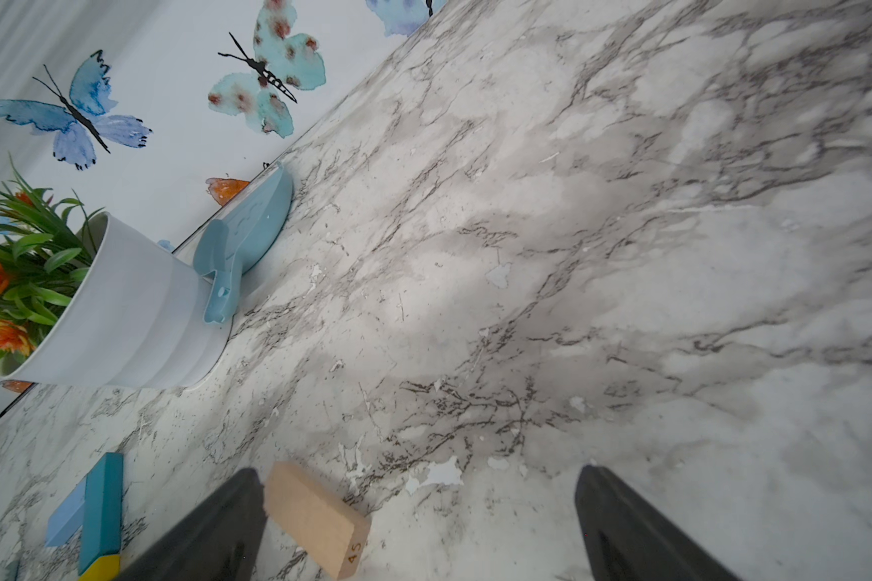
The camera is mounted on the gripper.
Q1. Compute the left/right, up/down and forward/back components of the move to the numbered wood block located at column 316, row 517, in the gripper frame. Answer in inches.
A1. left 2.1, down 3.8, forward 2.1

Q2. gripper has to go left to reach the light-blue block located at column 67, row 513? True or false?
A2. True

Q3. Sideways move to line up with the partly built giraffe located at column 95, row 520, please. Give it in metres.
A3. left 0.277

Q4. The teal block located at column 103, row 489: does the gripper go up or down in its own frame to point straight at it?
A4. down

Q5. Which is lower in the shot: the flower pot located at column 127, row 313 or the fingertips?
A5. The fingertips

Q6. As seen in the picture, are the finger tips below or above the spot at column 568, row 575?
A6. Above

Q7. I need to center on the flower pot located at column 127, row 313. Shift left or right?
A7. left

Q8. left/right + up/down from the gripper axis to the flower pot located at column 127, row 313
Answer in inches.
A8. left 8.2, down 1.2

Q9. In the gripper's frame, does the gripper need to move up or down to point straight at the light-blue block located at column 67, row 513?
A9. down

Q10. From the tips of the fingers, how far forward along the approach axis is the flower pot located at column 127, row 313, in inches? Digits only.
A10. 5.9

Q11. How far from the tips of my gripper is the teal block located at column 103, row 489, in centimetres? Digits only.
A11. 36.9

